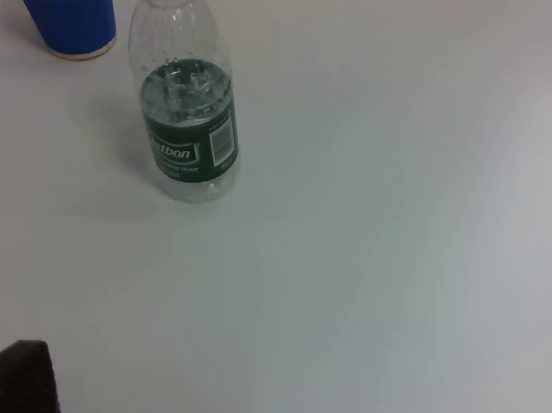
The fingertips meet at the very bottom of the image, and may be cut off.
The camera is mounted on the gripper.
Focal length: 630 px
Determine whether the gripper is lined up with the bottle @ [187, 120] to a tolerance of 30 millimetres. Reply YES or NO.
NO

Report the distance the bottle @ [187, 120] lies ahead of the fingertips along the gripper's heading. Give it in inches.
11.0

